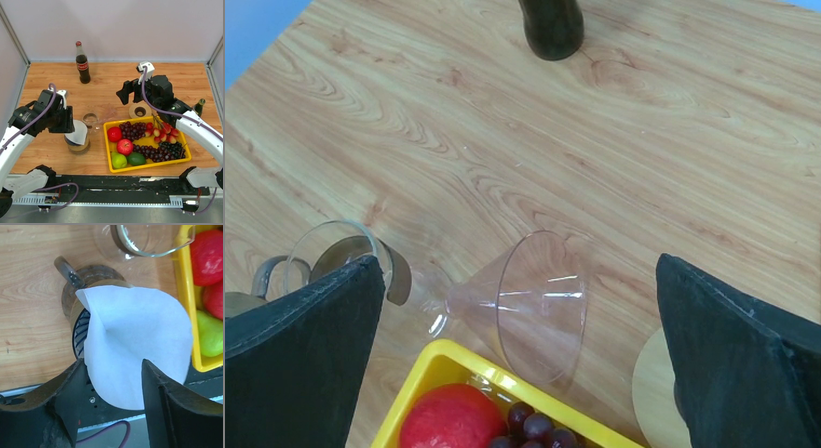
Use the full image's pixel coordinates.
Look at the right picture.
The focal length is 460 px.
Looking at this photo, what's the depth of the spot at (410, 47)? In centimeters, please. I'd say 56.3 centimeters.
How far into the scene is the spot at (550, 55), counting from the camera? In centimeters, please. Roughly 49.9 centimeters from the viewpoint.
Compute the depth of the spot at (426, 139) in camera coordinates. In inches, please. Depth: 19.9 inches.
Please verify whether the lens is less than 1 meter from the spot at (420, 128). Yes.
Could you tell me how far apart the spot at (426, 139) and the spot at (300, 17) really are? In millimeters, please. Around 311 millimeters, point to point.
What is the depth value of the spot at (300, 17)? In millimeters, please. It's 633 millimeters away.
